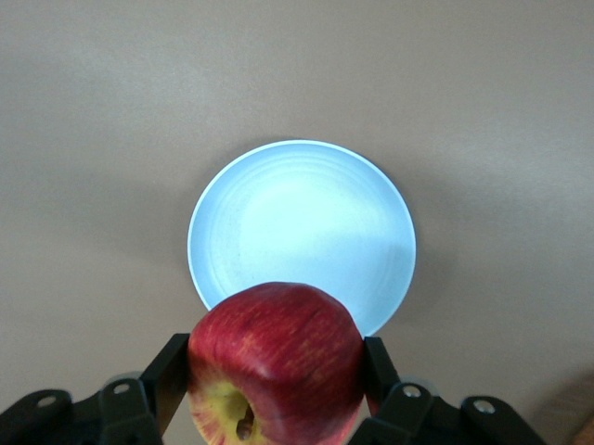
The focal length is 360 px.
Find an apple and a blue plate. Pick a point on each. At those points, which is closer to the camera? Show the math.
Apple: pixel (275, 352), depth ≈ 11.7 cm
Blue plate: pixel (300, 210), depth ≈ 32.4 cm
Depths: 11.7 < 32.4
Closer: apple
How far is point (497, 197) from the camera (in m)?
0.32
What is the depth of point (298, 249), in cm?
33.3
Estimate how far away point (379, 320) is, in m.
0.33
